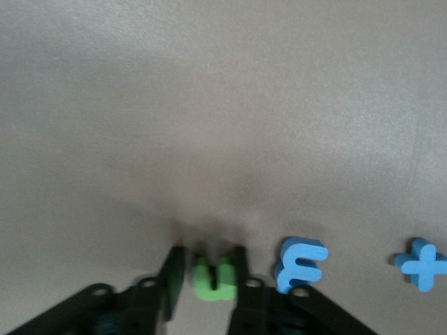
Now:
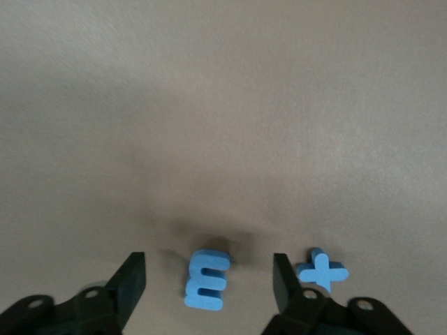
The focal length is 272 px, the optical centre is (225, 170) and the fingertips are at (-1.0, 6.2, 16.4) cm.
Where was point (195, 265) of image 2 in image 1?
[290, 255]
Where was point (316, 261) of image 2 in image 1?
[422, 252]
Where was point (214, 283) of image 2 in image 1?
[308, 274]
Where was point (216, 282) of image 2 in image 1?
[311, 272]
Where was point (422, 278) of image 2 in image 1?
out of view
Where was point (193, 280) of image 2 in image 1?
[287, 271]
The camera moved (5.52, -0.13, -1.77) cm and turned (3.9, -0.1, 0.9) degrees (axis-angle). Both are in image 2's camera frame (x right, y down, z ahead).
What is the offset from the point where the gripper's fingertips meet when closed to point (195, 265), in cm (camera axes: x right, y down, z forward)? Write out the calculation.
Same point in image 1: (290, 255)
Lens distortion: small
With the camera's turn undone = (290, 255) rotated by (-3.9, 0.1, -0.9) degrees = (294, 275)
Disparity in x = 294 − 195 = 99 px
Pixels from centre = 294 − 225 = 69 px
Depth = (focal length × move right − pixels from centre × move ahead) / disparity = (272 × 5.52 − 69 × (-1.77)) / 99 = (1501.44 − (-122.13)) / 99 = 1623.57 / 99 = 16.4 cm
Right of the camera = (x − centre x) × depth / focal length = (195 − 225) × 16.4 / 272 = -1.8 cm
Down from the camera = (y − centre y) × depth / focal length = (265 − 170) × 16.4 / 272 = 5.7 cm
From the fingertips = (right, down, depth) − fingertips = (-1.8, 5.7, 16.4) − (-1.0, 6.2, 16.4) = (-0.8, -0.5, 0.0) cm
Is that point where the fingertips would close? yes
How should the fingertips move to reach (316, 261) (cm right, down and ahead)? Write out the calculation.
Same point in image 1: (422, 252)
Lens distortion: small
With the camera's turn undone = (422, 252) rotated by (-3.9, 0.1, -0.9) degrees = (429, 270)
Disparity in x = 429 − 316 = 113 px
Pixels from centre = 429 − 225 = 204 px
Depth = (focal length × move right − pixels from centre × move ahead) / disparity = (272 × 5.52 − 204 × (-1.77)) / 113 = (1501.44 − (-361.08)) / 113 = 1862.52 / 113 = 16.5 cm
Right of the camera = (x − centre x) × depth / focal length = (316 − 225) × 16.5 / 272 = 5.5 cm
Down from the camera = (y − centre y) × depth / focal length = (261 − 170) × 16.5 / 272 = 5.5 cm
From the fingertips = (right, down, depth) − fingertips = (5.5, 5.5, 16.5) − (-1.0, 6.2, 16.4) = (6.5, -0.7, 0.1) cm
Is that point where the fingertips would close? no
